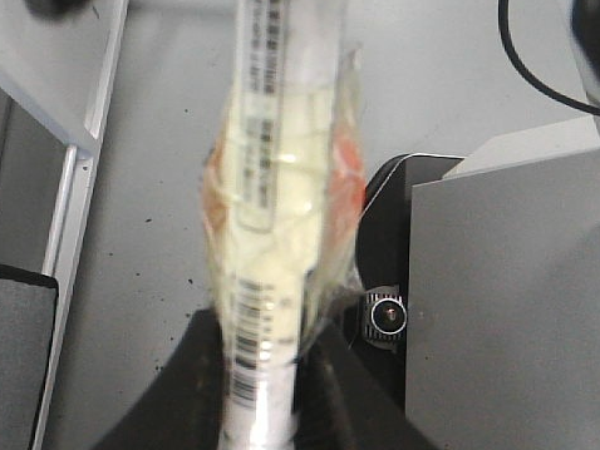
What's the depth to the spot at pixel [108, 263]? -> 103.3 centimetres
Tell me the distance between the camera and the spot at pixel [482, 33]. -> 114.7 centimetres
Which one is more distant from the lens: the spot at pixel [589, 187] or the spot at pixel [123, 201]? -> the spot at pixel [123, 201]
Of the spot at pixel [481, 141] and the spot at pixel [108, 99], which has the smaller depth? -> the spot at pixel [108, 99]
Report the depth value at the spot at pixel [335, 349]. -> 10.0 centimetres
Report the point-to-point distance between the spot at pixel [482, 33] and the spot at pixel [589, 187]. -> 71.9 centimetres
